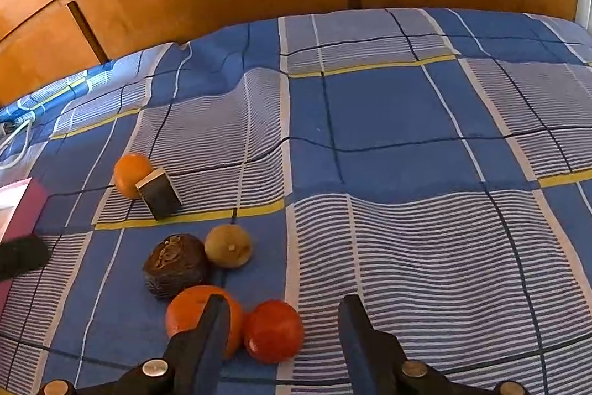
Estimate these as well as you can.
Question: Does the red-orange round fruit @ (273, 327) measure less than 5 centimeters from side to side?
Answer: Yes

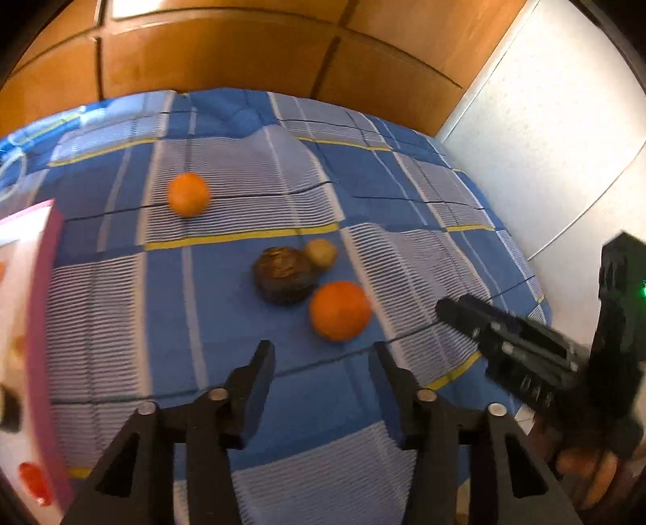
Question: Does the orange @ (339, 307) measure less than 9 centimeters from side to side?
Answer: Yes

